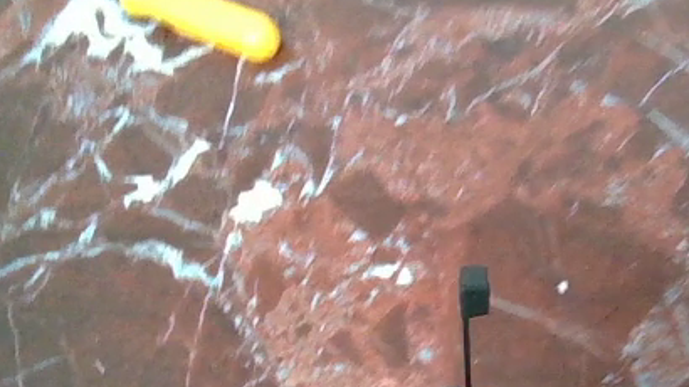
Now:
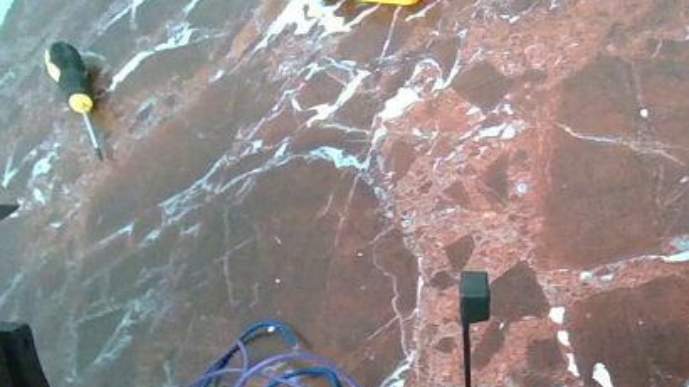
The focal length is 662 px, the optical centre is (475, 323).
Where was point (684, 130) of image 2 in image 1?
[606, 317]
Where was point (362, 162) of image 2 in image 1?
[212, 277]
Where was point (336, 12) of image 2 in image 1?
[150, 39]
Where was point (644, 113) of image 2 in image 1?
[562, 286]
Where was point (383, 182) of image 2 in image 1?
[246, 312]
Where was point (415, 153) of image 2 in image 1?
[286, 280]
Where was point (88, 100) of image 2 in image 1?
out of view
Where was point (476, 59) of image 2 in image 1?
[356, 165]
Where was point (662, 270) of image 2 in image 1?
out of view
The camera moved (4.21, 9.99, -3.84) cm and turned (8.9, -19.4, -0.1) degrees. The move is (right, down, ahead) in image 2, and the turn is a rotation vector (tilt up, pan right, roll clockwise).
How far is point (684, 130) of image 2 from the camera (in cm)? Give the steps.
Match in image 1: (606, 317)
Lens distortion: small
Without the rotation = (606, 317) rotated by (-8.9, 19.4, 0.1) degrees = (870, 429)
Shift in y = 429 - 130 = 299 px
Pixels from centre = 429 - 323 = 106 px
Depth = (focal length × move down - pixels from centre × move ahead) / shift = (662 × 9.99 - 106 × (-3.84)) / 299 = (6613.38 - (-407.04)) / 299 = 7020.42 / 299 = 23.5 cm
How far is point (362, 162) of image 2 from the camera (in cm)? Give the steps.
Match in image 1: (212, 277)
Lens distortion: small
Without the rotation = (212, 277) rotated by (-8.9, 19.4, 0.1) degrees = (449, 380)
Shift in y = 380 - 162 = 218 px
Pixels from centre = 380 - 323 = 57 px
Depth = (focal length × move down - pixels from centre × move ahead) / shift = (662 × 9.99 - 57 × (-3.84)) / 218 = (6613.38 - (-218.88)) / 218 = 6832.26 / 218 = 31.3 cm
